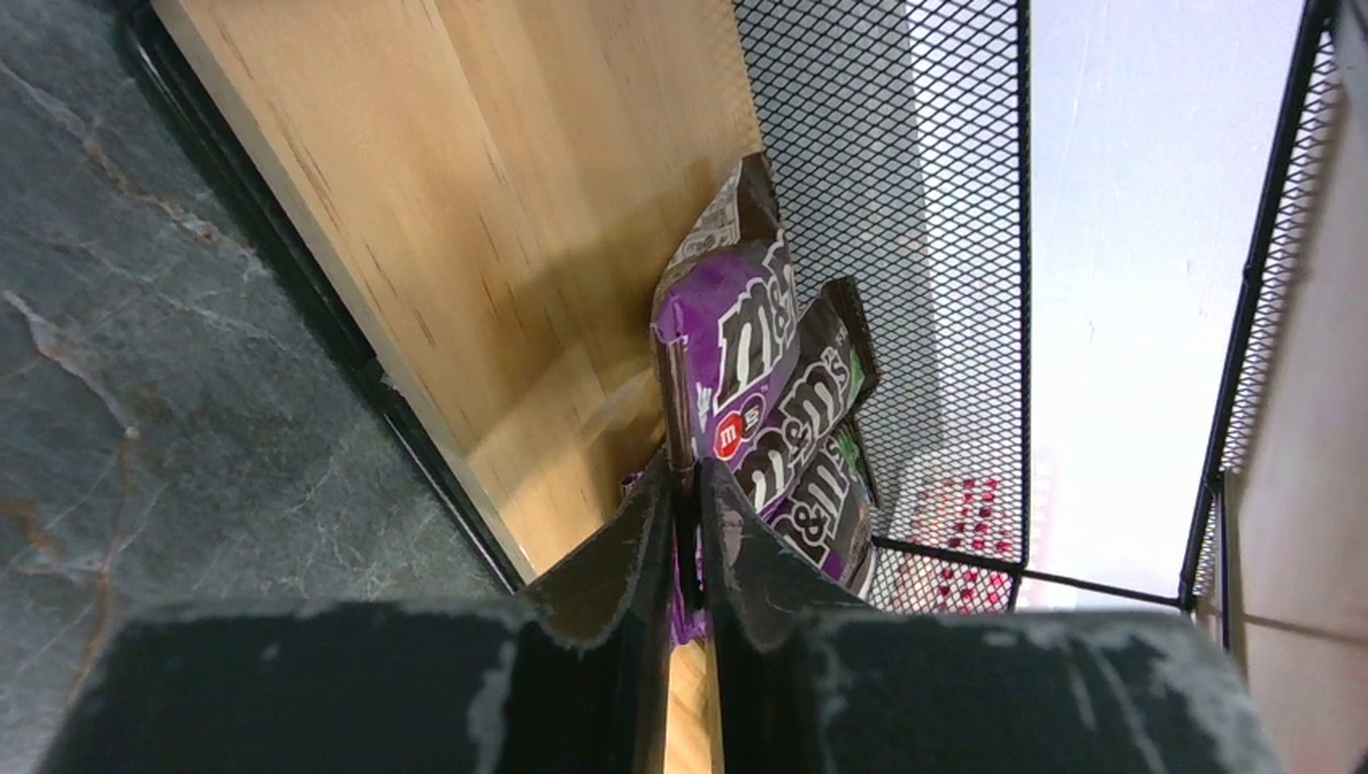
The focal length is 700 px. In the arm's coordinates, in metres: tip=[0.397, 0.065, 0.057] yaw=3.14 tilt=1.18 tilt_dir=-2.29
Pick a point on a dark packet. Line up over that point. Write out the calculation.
Dark packet: at (828, 387)
Where the gripper would land: (569, 459)
Offset right in the picture ≈ 0.078 m
Offset up in the picture ≈ 0.012 m
Picture right, in the arm's axes = (cos(yaw), sin(yaw)) = (cos(3.14), sin(3.14)) = (-1.000, 0.002)
Picture up, in the arm's axes = (-sin(yaw), cos(yaw)) = (-0.002, -1.000)
Move = offset right * picture right + offset up * picture up = 0.078 * (-1.000, 0.002) + 0.012 * (-0.002, -1.000) = (-0.078, -0.012) m
Target = tip + move = (0.397, 0.065) + (-0.078, -0.012) = (0.319, 0.053) m
Distance to move = sqrt((-0.078)^2 + (-0.012)^2) = 0.079 m
Lined up before moving (within 0.02 m)? 0.079 >= 0.02, so no
